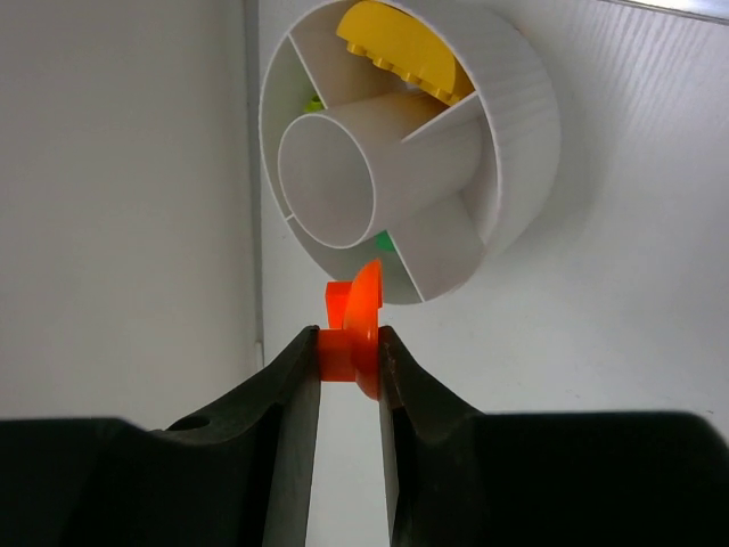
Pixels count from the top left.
Need the farther of the point at (539, 345) and the point at (229, 372) from the camera.
A: the point at (229, 372)
B: the point at (539, 345)
A
am i right that the point at (71, 323) is further from camera than the point at (460, 141)
A: Yes
B: No
A
Can you tell if the point at (302, 406) is closer to the camera than the point at (451, 380)?
A: No
B: Yes
B
Work out how far the point at (310, 275) is from the camera's viewpoint.
A: 96.0 centimetres
B: 44.7 centimetres
B
Next, the distance between the point at (310, 275) and the point at (460, 141).
A: 25.1 centimetres
B: 13.5 centimetres
C: 7.2 centimetres
A
distance the point at (229, 372) and the point at (302, 406)
A: 167.8 centimetres
B: 93.8 centimetres
C: 29.3 centimetres
D: 52.4 centimetres
D
